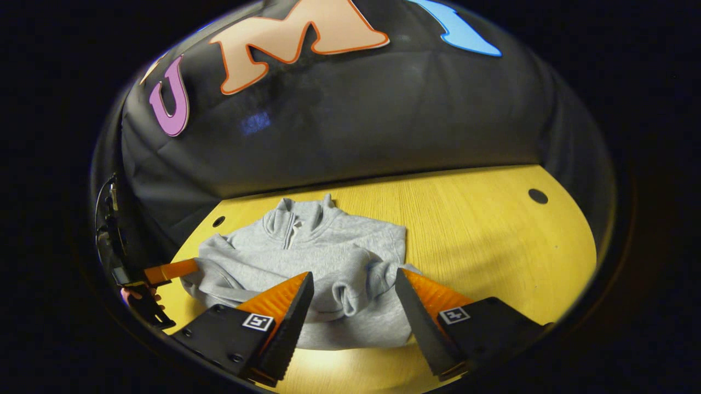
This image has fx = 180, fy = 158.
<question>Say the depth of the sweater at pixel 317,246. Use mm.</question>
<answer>275</answer>
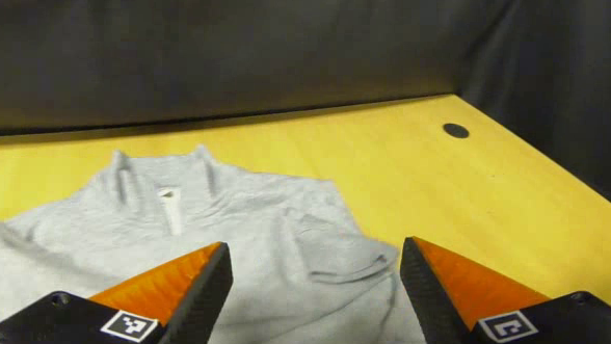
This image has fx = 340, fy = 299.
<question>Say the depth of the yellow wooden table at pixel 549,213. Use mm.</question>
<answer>383</answer>
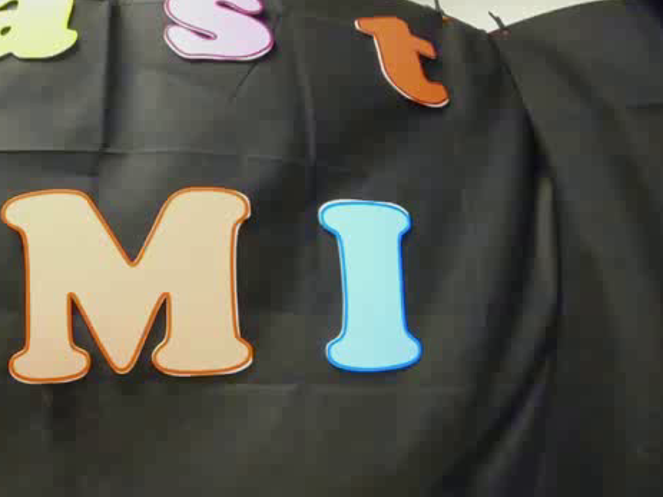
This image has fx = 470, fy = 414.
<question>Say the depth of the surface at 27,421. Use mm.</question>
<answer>518</answer>
